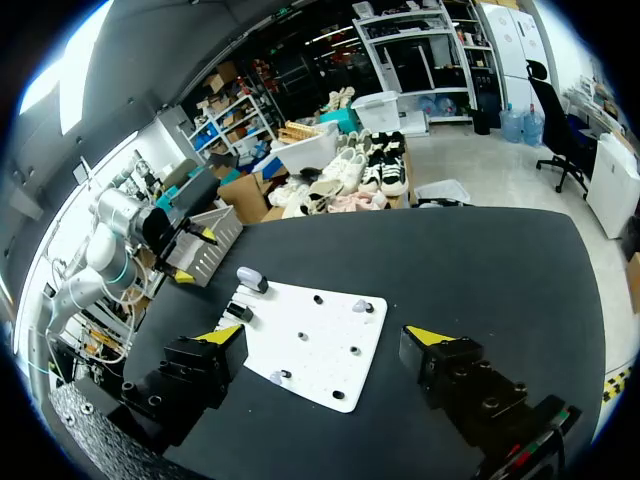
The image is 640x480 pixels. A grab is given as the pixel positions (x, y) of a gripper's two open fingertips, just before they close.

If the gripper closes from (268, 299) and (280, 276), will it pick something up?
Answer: No

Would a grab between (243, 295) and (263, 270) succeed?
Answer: Yes

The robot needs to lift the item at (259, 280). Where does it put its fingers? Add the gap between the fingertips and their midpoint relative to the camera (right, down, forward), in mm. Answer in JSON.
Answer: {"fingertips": [[250, 293], [262, 273]], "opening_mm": 45, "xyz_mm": [-123, 58, 365]}

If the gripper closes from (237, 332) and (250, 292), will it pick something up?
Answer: No

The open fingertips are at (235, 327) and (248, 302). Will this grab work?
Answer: Yes

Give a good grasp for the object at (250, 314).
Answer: [[237, 325], [247, 305]]

